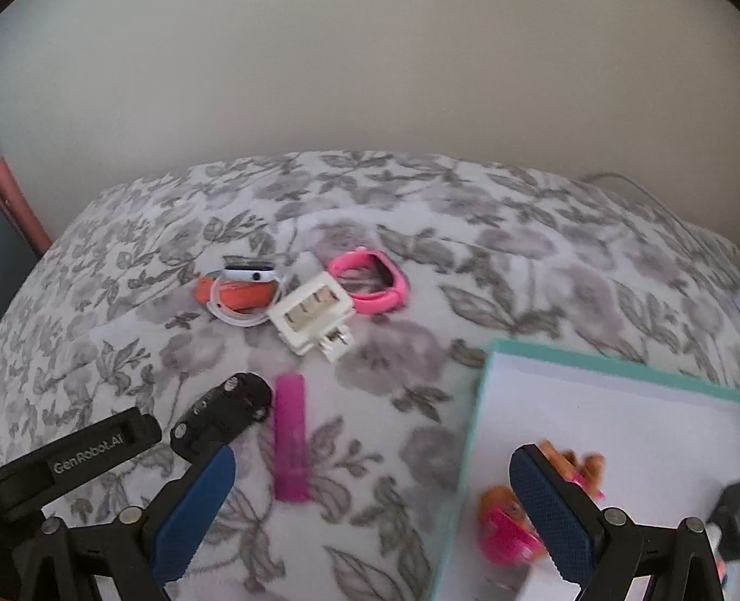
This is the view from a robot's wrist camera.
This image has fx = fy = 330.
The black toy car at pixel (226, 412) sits 18 centimetres from the camera.
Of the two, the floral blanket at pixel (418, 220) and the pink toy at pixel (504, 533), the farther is the floral blanket.
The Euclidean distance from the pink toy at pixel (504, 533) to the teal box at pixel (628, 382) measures 14 centimetres.
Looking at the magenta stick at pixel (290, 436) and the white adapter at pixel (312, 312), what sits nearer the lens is the magenta stick.
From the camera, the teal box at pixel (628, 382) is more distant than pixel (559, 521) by 10 centimetres.
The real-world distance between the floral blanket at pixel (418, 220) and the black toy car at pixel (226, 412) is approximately 23 centimetres.
